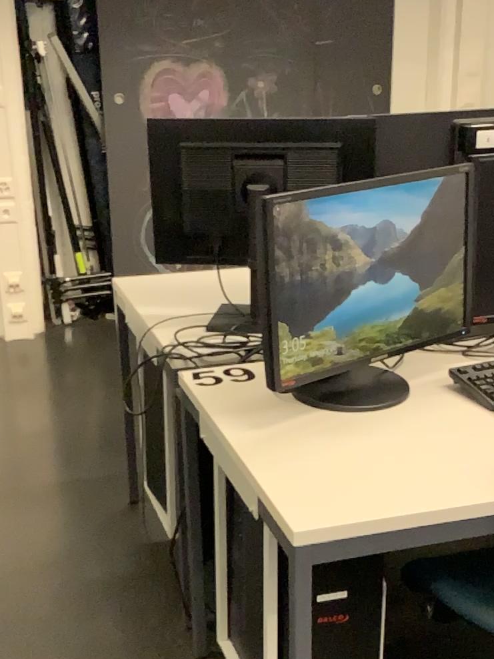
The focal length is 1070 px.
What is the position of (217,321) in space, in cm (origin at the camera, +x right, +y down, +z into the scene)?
(-7, -2, 263)

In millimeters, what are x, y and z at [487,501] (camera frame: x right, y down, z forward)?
(397, 284, 1737)

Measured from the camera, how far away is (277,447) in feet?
6.32

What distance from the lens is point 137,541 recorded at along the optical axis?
3.08 metres

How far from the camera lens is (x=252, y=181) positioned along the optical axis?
260 cm

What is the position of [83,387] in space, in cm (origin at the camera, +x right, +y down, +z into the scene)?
(-67, 24, 438)

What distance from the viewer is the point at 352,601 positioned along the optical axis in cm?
201

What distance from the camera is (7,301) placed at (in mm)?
5007

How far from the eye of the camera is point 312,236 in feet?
6.59

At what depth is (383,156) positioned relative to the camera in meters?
2.63

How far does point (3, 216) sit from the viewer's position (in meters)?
4.89

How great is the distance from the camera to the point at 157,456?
2924 mm
